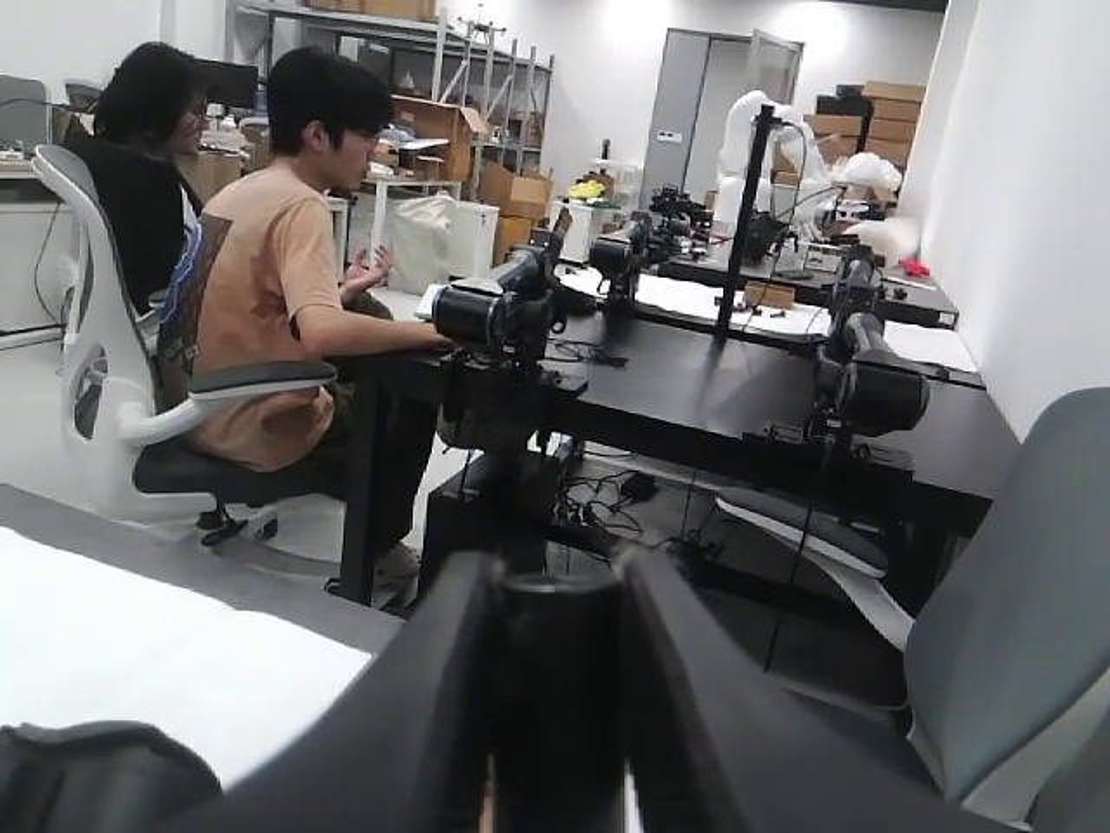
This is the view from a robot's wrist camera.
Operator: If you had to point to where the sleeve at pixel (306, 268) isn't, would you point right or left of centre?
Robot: right
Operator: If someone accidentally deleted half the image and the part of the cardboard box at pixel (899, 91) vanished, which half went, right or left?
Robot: right
